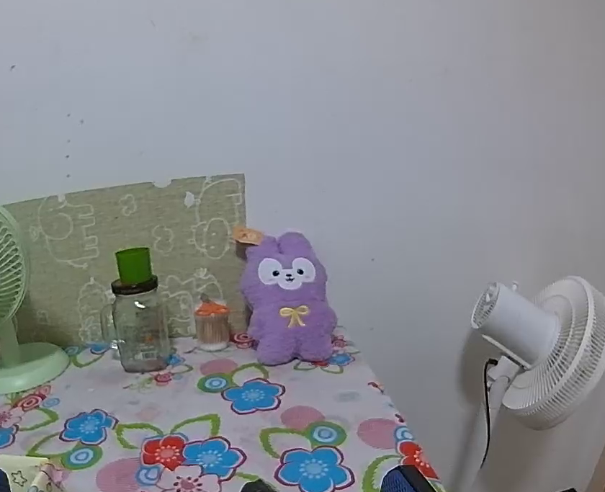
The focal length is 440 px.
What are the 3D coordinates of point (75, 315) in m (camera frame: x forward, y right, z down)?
(0.725, -0.410, 0.119)

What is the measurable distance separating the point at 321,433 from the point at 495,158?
2.129ft

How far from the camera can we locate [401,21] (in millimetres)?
748

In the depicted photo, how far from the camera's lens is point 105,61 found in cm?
66.3

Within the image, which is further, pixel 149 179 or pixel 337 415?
pixel 149 179

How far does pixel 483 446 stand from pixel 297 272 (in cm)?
52.2

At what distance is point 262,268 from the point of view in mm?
700

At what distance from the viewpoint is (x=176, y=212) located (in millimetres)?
736

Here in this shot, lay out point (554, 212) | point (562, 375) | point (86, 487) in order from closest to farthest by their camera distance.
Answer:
point (86, 487) → point (562, 375) → point (554, 212)

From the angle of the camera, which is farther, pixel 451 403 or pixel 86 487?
pixel 451 403

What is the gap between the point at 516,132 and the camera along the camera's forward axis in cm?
82.9

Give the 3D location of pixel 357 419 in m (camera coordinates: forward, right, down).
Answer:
(0.500, 0.072, 0.202)

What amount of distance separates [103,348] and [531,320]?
76.3cm

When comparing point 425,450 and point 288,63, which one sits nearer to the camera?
point 288,63

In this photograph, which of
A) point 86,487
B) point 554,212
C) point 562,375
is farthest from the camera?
point 554,212

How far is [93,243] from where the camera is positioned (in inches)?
28.08

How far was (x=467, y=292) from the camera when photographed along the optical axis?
86.8 centimetres

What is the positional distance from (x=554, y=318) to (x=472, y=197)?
0.273m

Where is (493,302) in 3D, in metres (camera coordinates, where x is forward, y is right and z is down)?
(0.711, 0.332, 0.080)

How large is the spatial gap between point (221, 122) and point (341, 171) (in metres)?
0.219

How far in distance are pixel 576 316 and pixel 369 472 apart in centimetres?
50.2

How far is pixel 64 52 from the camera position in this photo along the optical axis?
2.111 feet

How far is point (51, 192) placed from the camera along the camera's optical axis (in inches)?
26.86
